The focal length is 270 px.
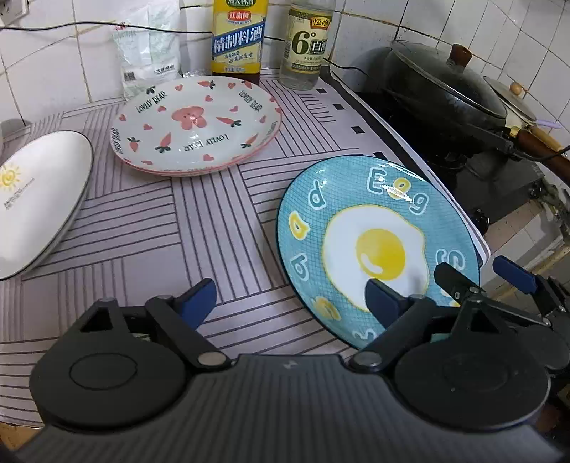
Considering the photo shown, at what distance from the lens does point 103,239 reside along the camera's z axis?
0.20 metres

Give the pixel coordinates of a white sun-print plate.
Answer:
(36, 199)

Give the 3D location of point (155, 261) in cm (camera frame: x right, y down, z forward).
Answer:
(-10.9, 3.4, 19.9)

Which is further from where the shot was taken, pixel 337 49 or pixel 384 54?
pixel 384 54

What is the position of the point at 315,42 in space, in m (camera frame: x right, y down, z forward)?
(0.040, -0.262, 0.326)

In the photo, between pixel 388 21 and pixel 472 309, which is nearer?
pixel 472 309

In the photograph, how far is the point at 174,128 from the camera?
286 millimetres

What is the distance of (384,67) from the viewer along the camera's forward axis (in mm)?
397

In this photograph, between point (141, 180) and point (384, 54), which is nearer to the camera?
point (141, 180)

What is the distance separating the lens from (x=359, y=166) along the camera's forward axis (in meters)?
0.26

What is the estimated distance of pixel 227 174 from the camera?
0.27 metres

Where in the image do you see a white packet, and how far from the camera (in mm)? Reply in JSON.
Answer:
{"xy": [150, 50], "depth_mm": 272}

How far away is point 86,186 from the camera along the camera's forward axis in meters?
0.19

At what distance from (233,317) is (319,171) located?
149 mm

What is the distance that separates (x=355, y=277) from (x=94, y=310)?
186 millimetres

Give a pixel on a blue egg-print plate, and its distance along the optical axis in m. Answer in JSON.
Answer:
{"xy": [378, 246], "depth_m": 0.232}

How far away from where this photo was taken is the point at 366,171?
26.3cm

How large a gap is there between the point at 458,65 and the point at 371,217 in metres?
0.35

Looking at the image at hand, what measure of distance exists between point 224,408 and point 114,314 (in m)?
0.06

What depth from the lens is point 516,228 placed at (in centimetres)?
52.0
